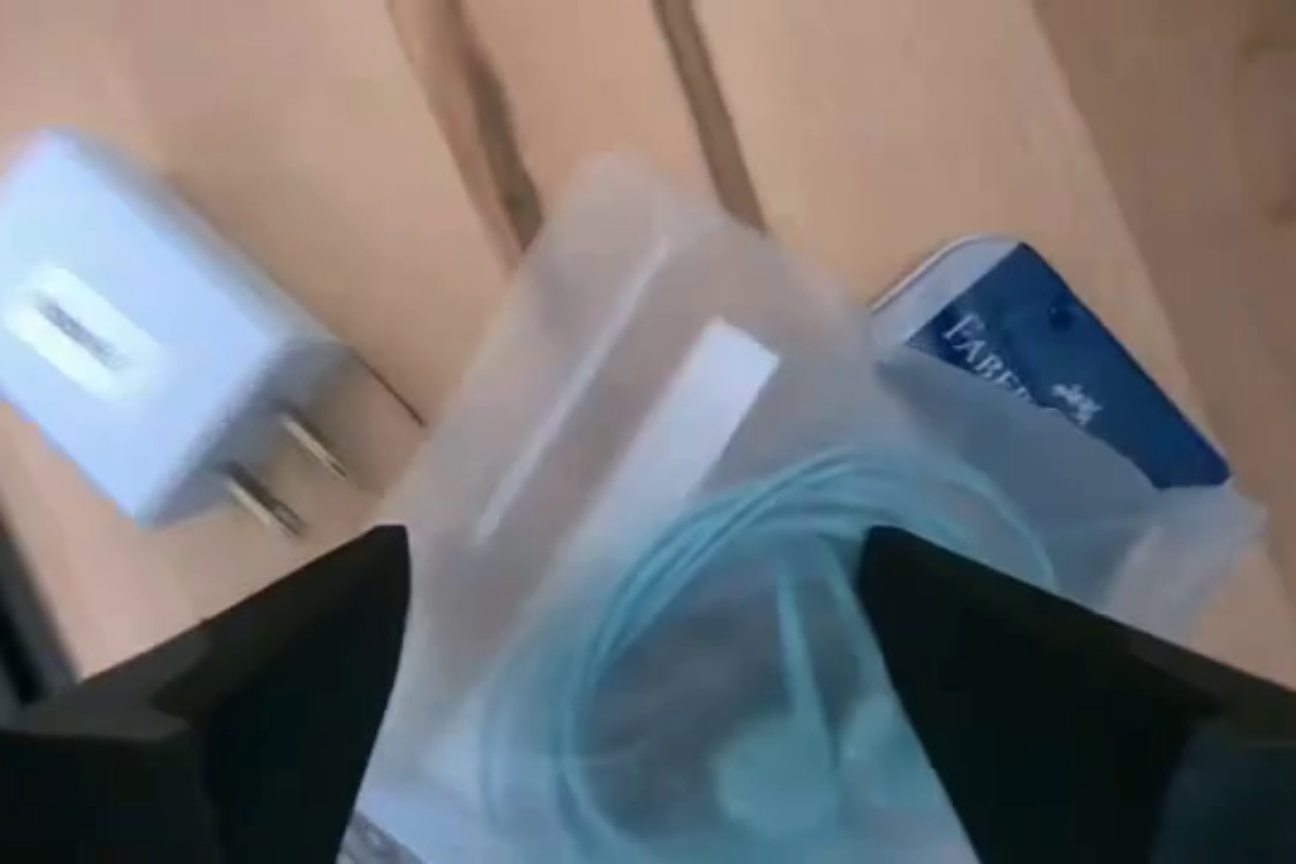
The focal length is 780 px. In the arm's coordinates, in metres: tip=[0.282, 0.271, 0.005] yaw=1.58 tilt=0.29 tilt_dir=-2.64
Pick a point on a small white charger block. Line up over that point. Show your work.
Small white charger block: at (121, 322)
Spot straight below the gripper: (649, 546)
Offset right in the image ≈ -0.070 m
Offset up in the image ≈ 0.034 m
Image right, in the arm's axes = (cos(yaw), sin(yaw)) = (cos(1.58), sin(1.58)) = (-0.009, 1.000)
Image up, in the arm's axes = (-sin(yaw), cos(yaw)) = (-1.000, -0.009)
Move = offset right × image right + offset up × image up = -0.070 × (-0.009, 1.000) + 0.034 × (-1.000, -0.009) = (-0.033, -0.070) m
New position = tip + move = (0.282, 0.271) + (-0.033, -0.070) = (0.249, 0.201) m
Distance to move = √((-0.033)² + (-0.070)²) = 0.077 m
Already lined up (within 0.02 m)? 0.077 ≥ 0.02, so no
